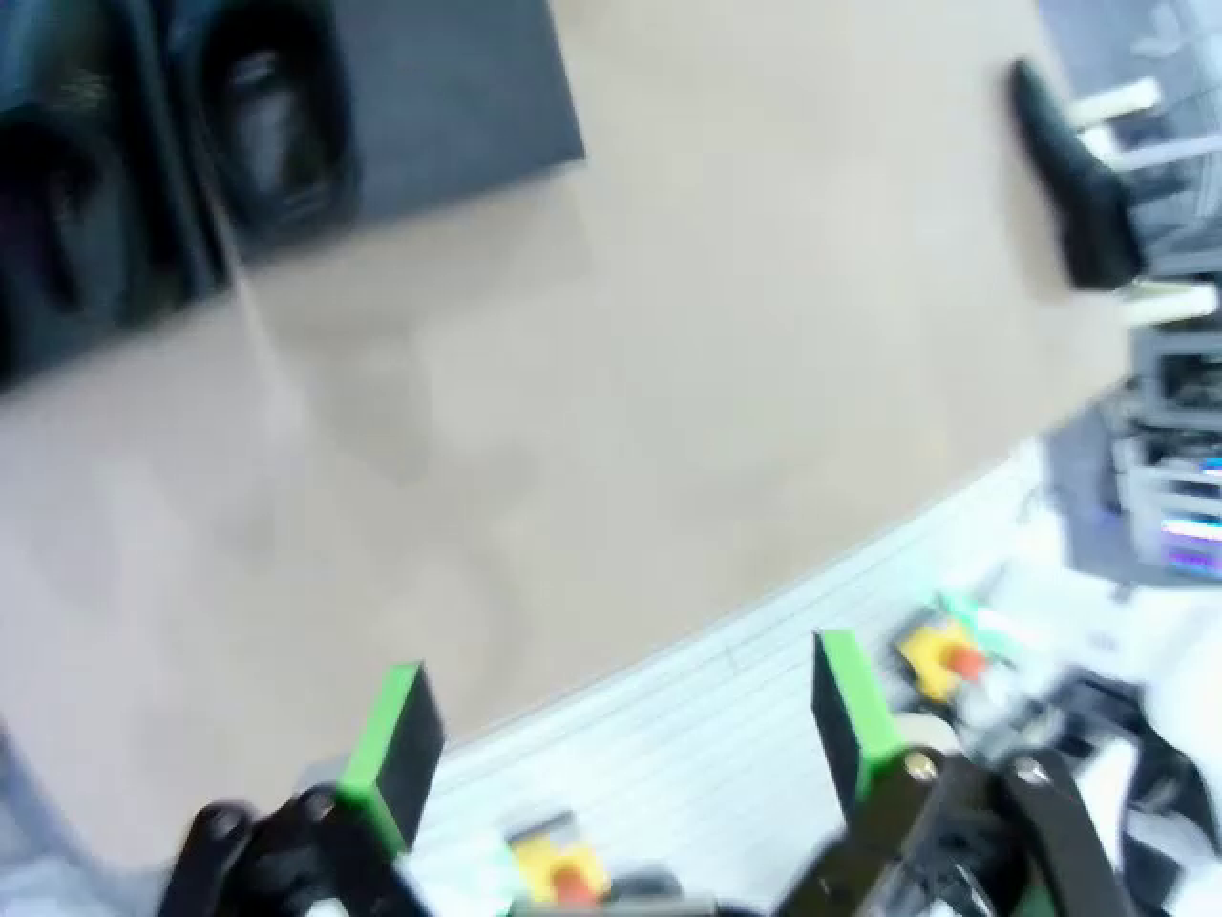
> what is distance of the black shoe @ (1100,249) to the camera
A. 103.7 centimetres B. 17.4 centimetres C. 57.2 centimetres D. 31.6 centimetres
C.
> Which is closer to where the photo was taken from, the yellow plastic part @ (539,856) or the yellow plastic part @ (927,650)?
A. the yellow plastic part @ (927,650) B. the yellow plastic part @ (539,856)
B.
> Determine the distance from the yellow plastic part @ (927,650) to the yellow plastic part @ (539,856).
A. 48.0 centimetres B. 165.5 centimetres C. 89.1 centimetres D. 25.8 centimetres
A.
